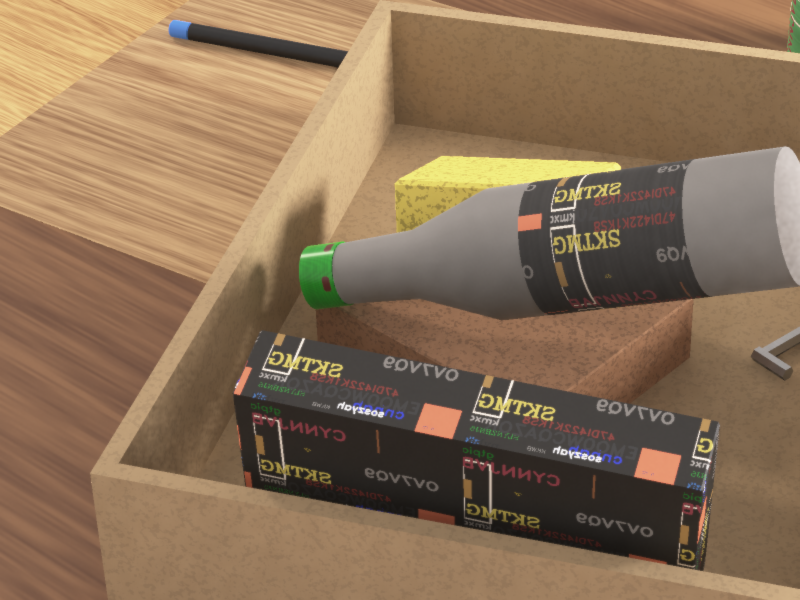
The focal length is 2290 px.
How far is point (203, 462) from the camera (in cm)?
104.2
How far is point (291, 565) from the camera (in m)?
0.93
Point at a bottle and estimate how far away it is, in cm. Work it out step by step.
Location: (584, 242)
Endpoints: (544, 180), (560, 313)
Size in pixels = √((560 − 544)² + (313 − 180)²) = 134 px
Real size ≈ 5.9 cm
Depth = focal length × real size ÷ size in pixels = 2290 × 5.9 ÷ 134 = 100.8 cm
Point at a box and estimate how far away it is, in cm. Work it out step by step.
Location: (475, 450)
Endpoints: (234, 404), (711, 499)
Size in pixels = √((711 − 234)² + (499 − 404)²) = 486 px
Real size ≈ 19.0 cm
Depth = focal length × real size ÷ size in pixels = 2290 × 19.0 ÷ 486 = 89.5 cm
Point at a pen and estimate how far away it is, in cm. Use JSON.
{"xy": [257, 43], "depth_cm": 133.5}
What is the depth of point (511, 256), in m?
1.00
